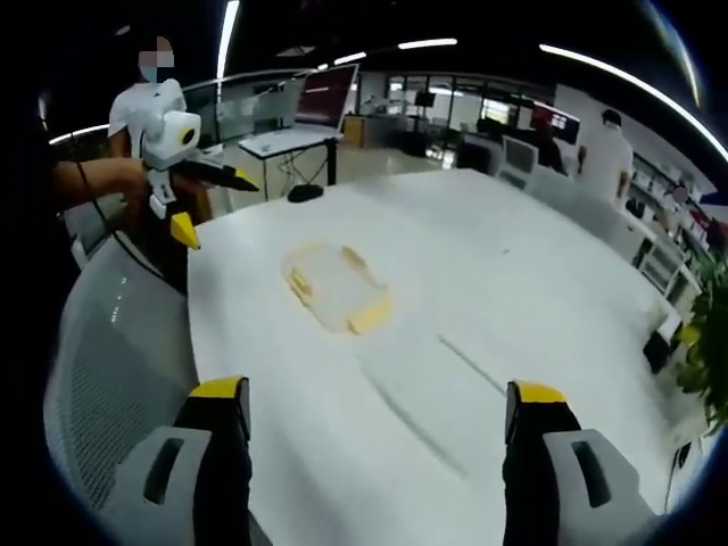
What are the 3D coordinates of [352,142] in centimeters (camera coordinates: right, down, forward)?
(-45.5, -286.7, 460.1)

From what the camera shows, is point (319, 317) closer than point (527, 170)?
Yes

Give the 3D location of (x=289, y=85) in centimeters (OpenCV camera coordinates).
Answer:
(-187.0, -425.8, 389.6)

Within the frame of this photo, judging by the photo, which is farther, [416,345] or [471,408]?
[416,345]

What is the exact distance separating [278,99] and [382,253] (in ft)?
18.574

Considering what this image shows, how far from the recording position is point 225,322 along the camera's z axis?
0.940 ft

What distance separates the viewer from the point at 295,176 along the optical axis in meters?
1.012

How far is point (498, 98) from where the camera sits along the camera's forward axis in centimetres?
337.7

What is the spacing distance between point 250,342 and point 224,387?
0.675ft

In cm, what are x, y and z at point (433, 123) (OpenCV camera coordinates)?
(129.4, -327.0, 429.5)

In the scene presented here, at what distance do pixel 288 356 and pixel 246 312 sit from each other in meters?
0.101

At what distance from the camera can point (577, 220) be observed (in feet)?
2.401

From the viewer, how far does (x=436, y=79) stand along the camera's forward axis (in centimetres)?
381.0

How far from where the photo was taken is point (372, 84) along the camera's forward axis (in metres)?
4.160

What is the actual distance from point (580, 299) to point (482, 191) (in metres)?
0.552

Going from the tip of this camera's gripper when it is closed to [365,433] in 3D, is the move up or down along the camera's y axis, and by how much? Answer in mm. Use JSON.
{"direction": "down", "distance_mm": 99}

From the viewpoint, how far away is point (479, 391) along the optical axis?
236 millimetres

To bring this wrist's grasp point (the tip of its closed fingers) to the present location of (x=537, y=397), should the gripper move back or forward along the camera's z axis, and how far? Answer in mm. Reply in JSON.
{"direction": "back", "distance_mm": 51}

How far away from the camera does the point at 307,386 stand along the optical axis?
0.771ft

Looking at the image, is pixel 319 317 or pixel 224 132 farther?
pixel 224 132

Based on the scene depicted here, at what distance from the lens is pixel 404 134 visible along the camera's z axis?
14.912 ft

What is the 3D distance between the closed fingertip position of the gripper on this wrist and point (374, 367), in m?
0.140

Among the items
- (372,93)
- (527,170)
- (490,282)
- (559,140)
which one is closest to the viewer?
(490,282)

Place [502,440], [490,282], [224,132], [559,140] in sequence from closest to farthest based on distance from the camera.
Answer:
[502,440]
[490,282]
[559,140]
[224,132]

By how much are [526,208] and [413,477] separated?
33.90 inches

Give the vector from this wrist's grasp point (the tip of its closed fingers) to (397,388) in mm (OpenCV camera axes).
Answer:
(15, 66, 113)

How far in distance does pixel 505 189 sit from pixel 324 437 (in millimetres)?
1048
